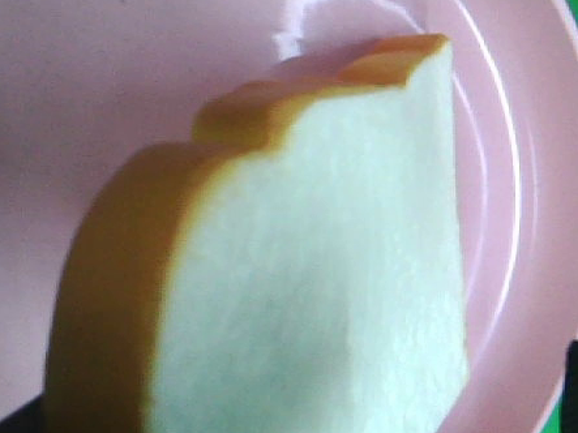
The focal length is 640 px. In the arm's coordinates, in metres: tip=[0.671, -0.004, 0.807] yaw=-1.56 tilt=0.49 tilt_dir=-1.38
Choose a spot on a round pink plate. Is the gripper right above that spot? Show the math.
Round pink plate: pixel (85, 46)
Where the gripper would land: (350, 389)
Gap right in the image ≈ -0.033 m
Gap up in the image ≈ 0.060 m
Image right, in the arm's axes = (cos(yaw), sin(yaw)) = (cos(-1.56), sin(-1.56)) = (0.011, -1.000)
Image up, in the arm's axes = (-sin(yaw), cos(yaw)) = (1.000, 0.011)
Move = gap right × image right + gap up × image up = -0.033 × (0.011, -1.000) + 0.060 × (1.000, 0.011) = (0.060, 0.034) m
New position = tip + move = (0.671, -0.004) + (0.060, 0.034) = (0.731, 0.030) m
Length of the move = √(0.060² + 0.034²) = 0.069 m
Lined up (within 0.02 m)? 0.069 ≥ 0.02, so no
